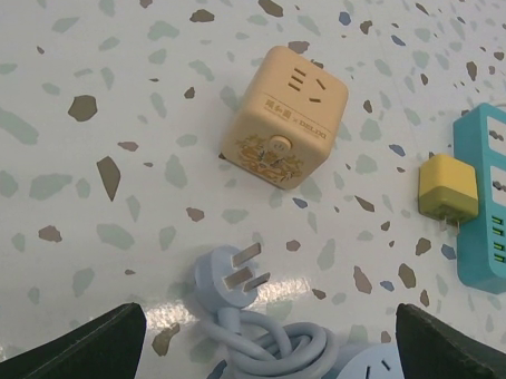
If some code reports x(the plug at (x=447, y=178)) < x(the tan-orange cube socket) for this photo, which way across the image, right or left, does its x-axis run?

Left.

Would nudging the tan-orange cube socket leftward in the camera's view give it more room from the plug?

Yes.

